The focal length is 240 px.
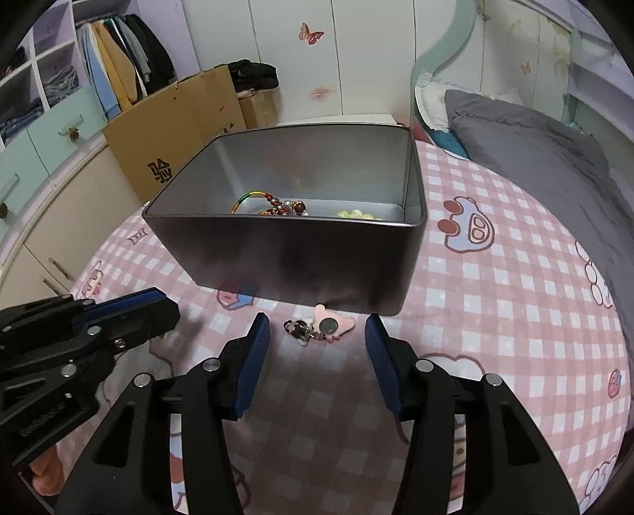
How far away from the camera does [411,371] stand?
7.3 cm

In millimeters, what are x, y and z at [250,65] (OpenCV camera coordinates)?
(-278, -819, 778)

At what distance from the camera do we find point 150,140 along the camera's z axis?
1.965 feet

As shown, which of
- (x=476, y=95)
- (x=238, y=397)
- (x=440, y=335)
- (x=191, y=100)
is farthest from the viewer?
(x=476, y=95)

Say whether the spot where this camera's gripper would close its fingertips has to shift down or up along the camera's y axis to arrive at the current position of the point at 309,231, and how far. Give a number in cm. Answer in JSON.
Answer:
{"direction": "up", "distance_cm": 4.6}

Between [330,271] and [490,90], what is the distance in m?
1.524

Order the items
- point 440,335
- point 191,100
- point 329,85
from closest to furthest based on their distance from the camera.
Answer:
point 440,335 < point 191,100 < point 329,85

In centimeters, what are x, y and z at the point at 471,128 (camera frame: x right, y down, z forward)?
(58.2, -48.5, 68.5)

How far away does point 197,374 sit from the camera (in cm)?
6.9

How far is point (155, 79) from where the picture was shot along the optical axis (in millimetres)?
754

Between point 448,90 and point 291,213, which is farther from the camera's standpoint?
point 448,90

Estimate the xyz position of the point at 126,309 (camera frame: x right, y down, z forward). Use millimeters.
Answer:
(-90, 24, 89)

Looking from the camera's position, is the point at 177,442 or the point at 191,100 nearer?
the point at 177,442

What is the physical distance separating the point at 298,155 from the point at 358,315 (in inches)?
4.54

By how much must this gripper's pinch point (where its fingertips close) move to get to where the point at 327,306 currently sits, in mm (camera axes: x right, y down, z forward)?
(5, -10, 4)

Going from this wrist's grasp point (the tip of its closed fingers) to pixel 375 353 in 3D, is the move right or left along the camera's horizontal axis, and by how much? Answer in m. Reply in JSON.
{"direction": "right", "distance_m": 0.025}

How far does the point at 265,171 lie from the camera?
0.181 m

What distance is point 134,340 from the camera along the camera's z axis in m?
0.083

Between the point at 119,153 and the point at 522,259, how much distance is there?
1084 mm

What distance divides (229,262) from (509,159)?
0.857m

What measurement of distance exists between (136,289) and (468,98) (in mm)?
1235

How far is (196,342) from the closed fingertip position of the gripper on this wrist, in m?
0.075

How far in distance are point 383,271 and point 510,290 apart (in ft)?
0.329

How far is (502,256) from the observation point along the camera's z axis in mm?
136

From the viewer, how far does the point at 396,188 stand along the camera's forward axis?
0.544 ft

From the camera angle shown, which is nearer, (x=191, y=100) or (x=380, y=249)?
(x=380, y=249)

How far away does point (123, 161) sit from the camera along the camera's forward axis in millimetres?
658
